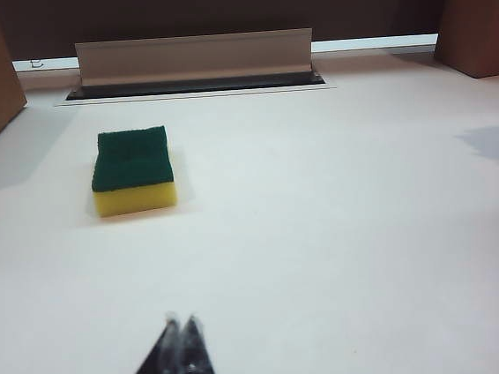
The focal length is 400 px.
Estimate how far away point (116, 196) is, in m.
0.342
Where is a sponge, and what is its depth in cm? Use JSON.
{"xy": [133, 175], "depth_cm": 35.2}
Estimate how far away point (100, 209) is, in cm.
34.5
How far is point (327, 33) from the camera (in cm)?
67.5
